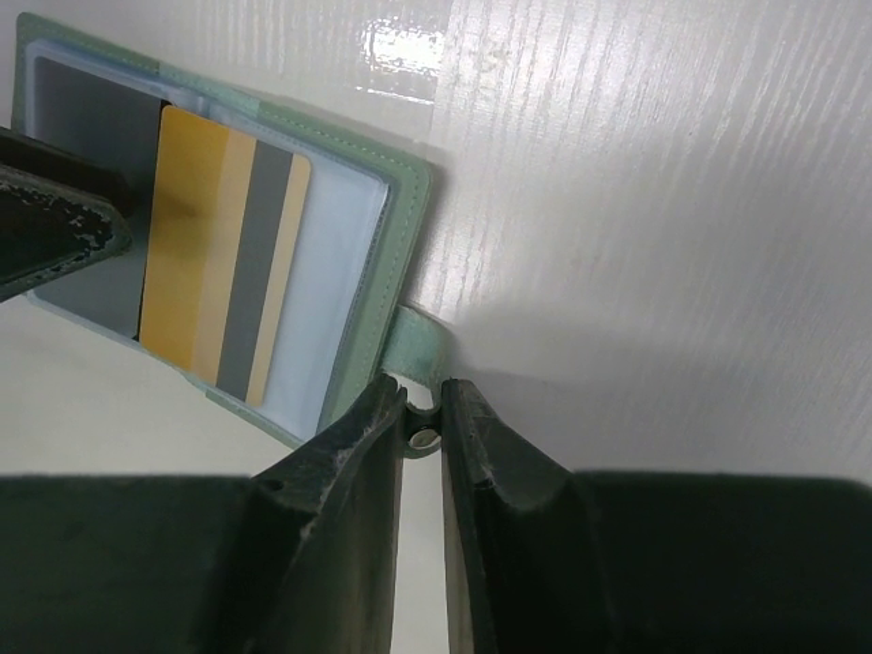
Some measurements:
(1) From the viewpoint of someone looking out from the camera, is the card holder at [91, 98] on their right or left?
(a) right
(b) left
Solution: (b)
(2) If the gripper was sweeping leftward in the camera view to line up with the gold striped card at [228, 190] and stopped now, which describes its error, overshot or stopped short?
(a) stopped short
(b) overshot
Solution: (a)
